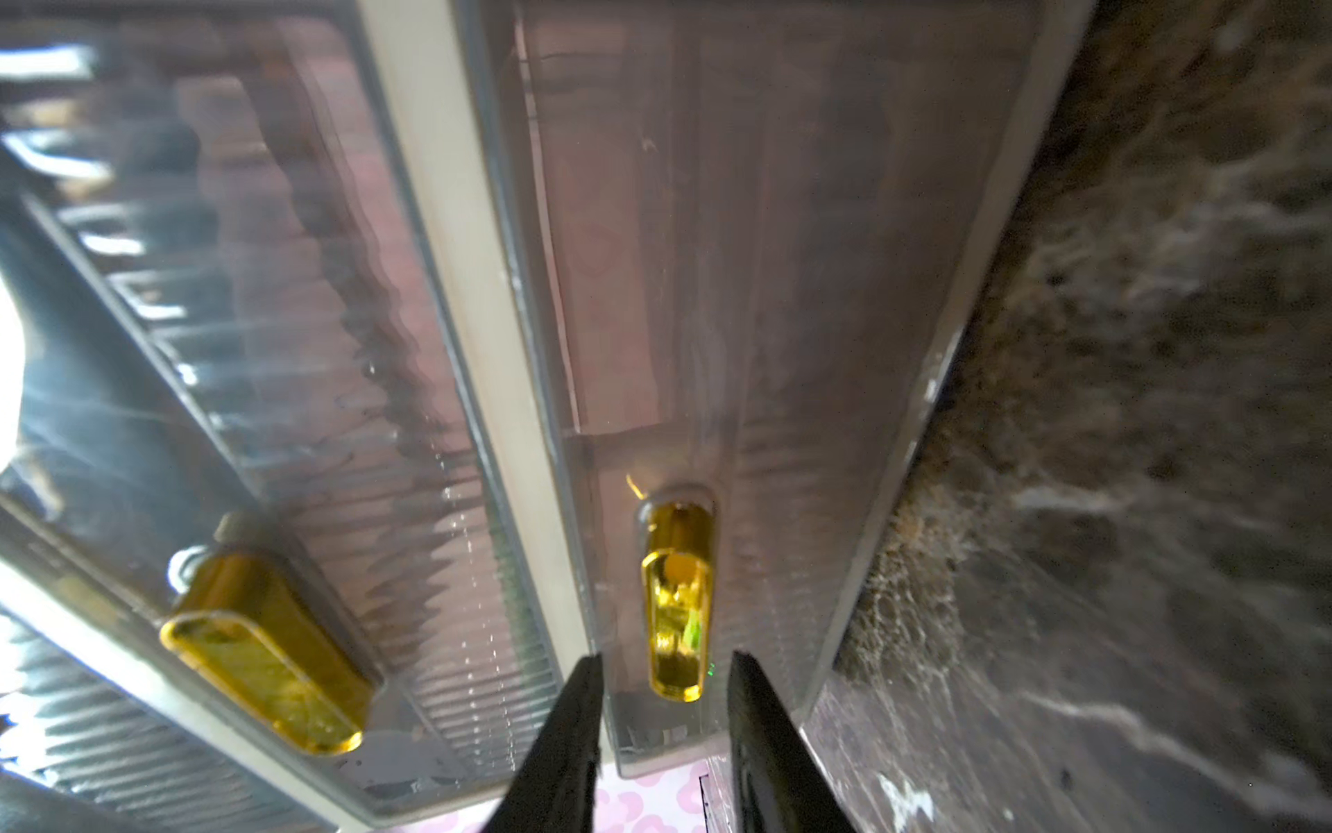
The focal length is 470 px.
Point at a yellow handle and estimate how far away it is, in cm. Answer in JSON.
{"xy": [678, 600], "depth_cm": 8.2}
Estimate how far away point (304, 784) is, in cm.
11.8
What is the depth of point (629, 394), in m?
0.07
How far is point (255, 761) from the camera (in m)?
0.11
